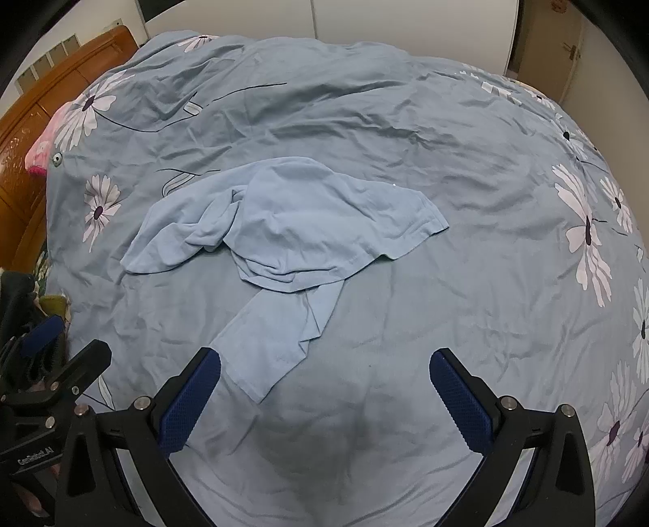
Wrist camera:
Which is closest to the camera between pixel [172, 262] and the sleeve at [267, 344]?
The sleeve at [267, 344].
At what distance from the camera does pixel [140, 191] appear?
34.1 cm.
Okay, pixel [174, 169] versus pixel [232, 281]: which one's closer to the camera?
Pixel [232, 281].
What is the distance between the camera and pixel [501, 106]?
31.0 cm.
